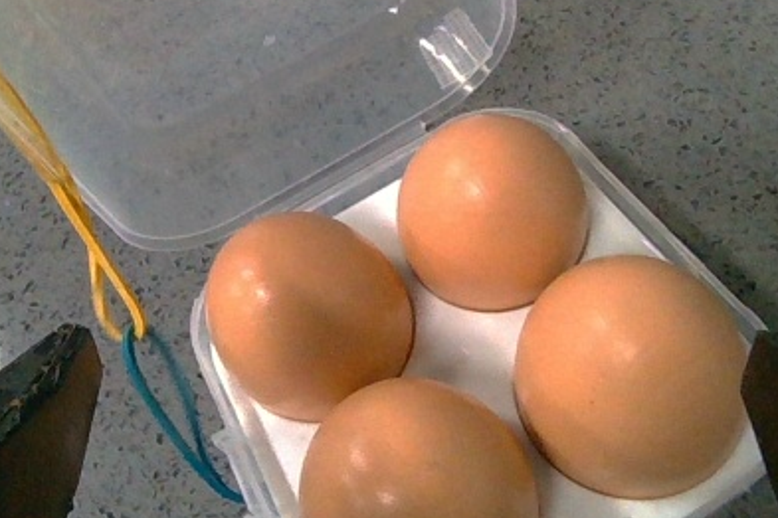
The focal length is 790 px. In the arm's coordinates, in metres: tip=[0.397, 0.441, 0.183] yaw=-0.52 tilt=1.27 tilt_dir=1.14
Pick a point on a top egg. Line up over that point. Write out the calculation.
Top egg: at (493, 204)
Spot straight below the gripper: (450, 461)
Offset right in the image ~ 0.012 m
Offset up in the image ~ 0.049 m
Image right, in the arm's axes = (cos(yaw), sin(yaw)) = (cos(-0.52), sin(-0.52)) = (0.868, -0.497)
Image up, in the arm's axes = (-sin(yaw), cos(yaw)) = (0.497, 0.868)
Move = offset right * image right + offset up * image up = 0.012 * (0.868, -0.497) + 0.049 * (0.497, 0.868) = (0.035, 0.037) m
New position = tip + move = (0.397, 0.441) + (0.035, 0.037) = (0.432, 0.478) m
Length of the move = sqrt(0.035**2 + 0.037**2) = 0.051 m
Lined up already (within 0.02 m)? 0.051 >= 0.02, so no
